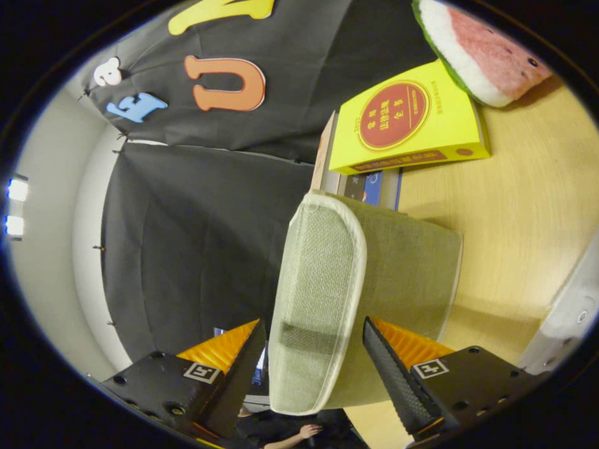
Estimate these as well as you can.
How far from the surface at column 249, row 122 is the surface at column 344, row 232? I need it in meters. About 0.741 meters, straight-line.
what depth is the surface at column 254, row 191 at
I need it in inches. 36.6 inches, roughly.
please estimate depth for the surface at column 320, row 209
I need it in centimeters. The surface at column 320, row 209 sits about 12.2 centimeters away.
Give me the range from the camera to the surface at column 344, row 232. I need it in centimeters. Estimated at 11.9 centimeters.
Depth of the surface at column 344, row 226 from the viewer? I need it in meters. Maybe 0.119 meters.
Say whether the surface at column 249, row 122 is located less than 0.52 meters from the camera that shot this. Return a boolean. False
